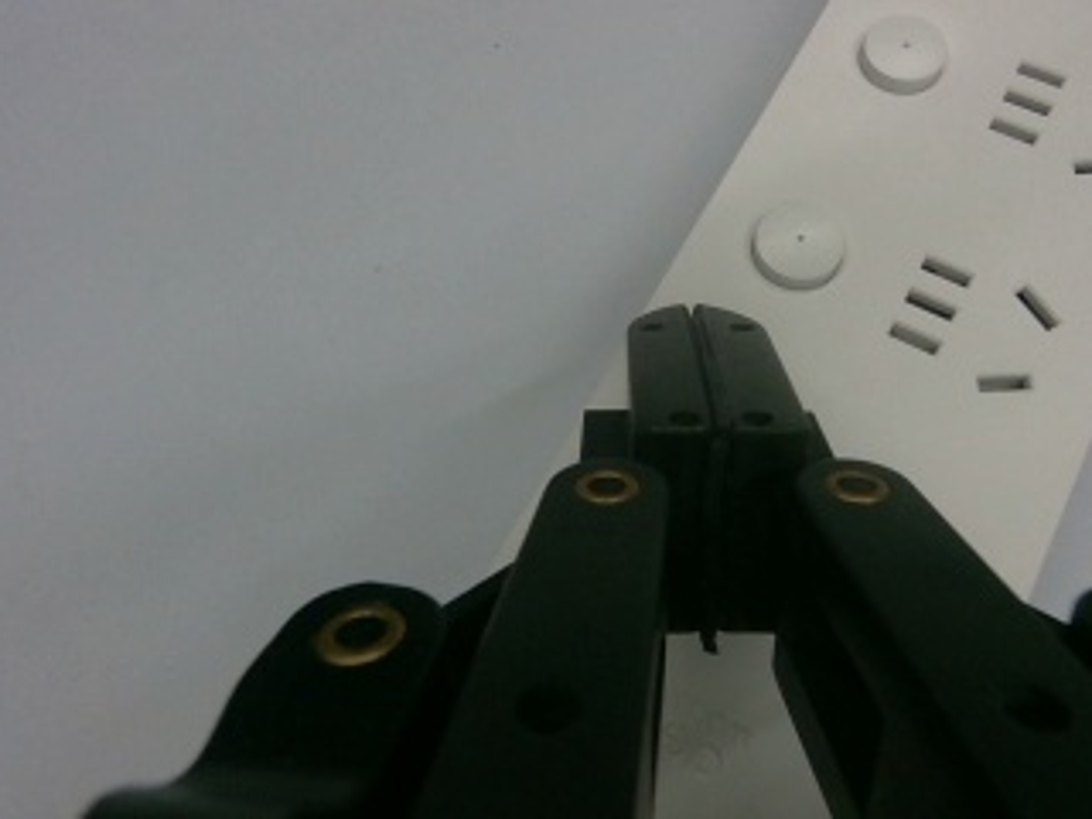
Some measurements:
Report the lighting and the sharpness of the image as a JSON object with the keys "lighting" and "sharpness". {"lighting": "dim and soft", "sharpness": "slightly soft"}
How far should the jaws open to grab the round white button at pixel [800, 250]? 15 mm
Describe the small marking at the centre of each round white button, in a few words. a tiny dark dot
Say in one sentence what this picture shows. A closed black robotic gripper is positioned over a white power strip with round buttons and socket slots, lying on a plain pale surface.
